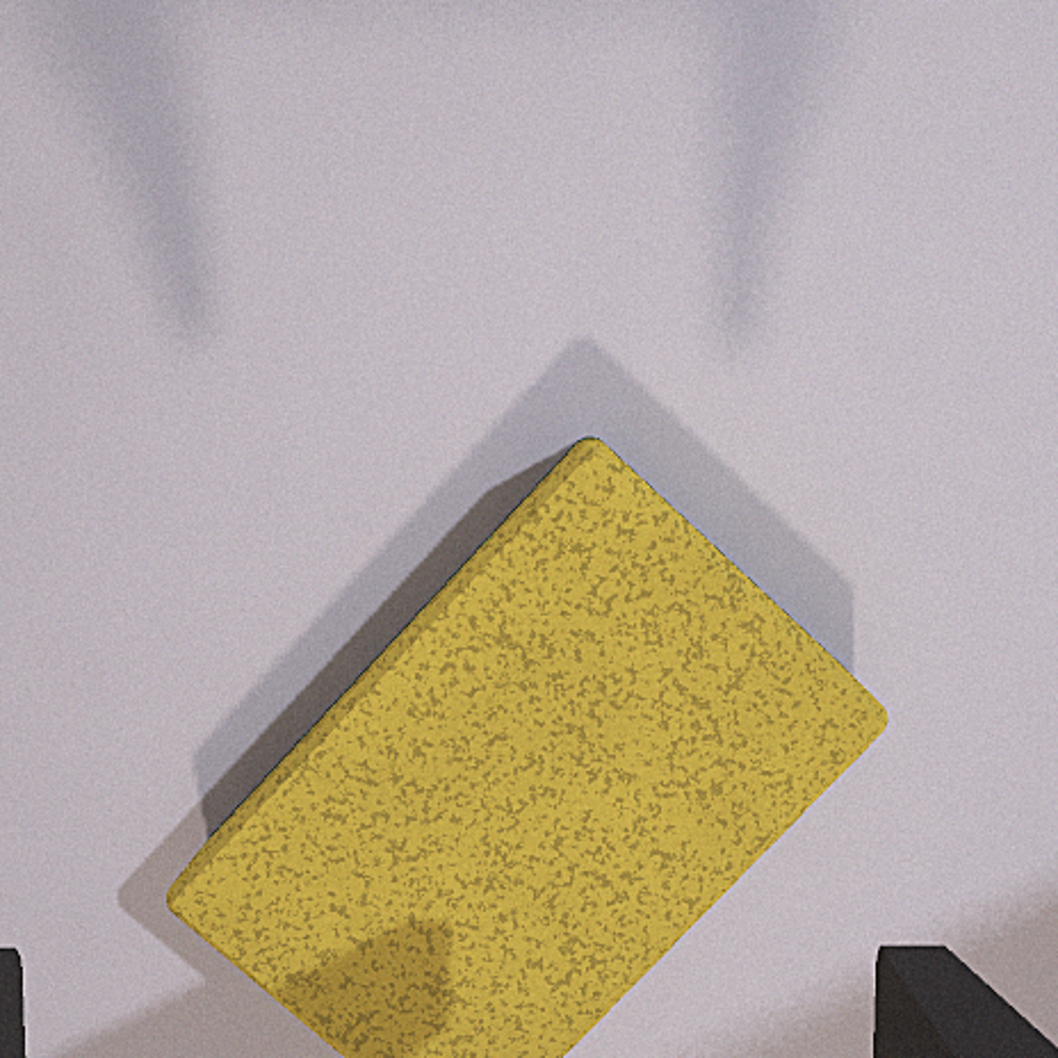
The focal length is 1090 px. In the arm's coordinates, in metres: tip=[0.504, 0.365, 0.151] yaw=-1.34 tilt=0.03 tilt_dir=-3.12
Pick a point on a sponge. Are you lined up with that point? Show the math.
Sponge: pixel (530, 785)
Where the gripper would land: (498, 769)
Error right in the image: about 0.005 m
Error up in the image: about -0.002 m
Image right, in the arm's axes = (cos(yaw), sin(yaw)) = (cos(-1.34), sin(-1.34)) = (0.229, -0.973)
Image up, in the arm's axes = (-sin(yaw), cos(yaw)) = (0.973, 0.229)
Move = error right * image right + error up * image up = 0.005 * (0.229, -0.973) + (-0.002) * (0.973, 0.229) = (-0.001, -0.005) m
Goal = tip + move = (0.504, 0.365) + (-0.001, -0.005) = (0.503, 0.360) m
Distance to move = sqrt((-0.001)^2 + (-0.005)^2) = 0.005 m
Lined up (within 0.02 m)? 0.005 < 0.02, so yes
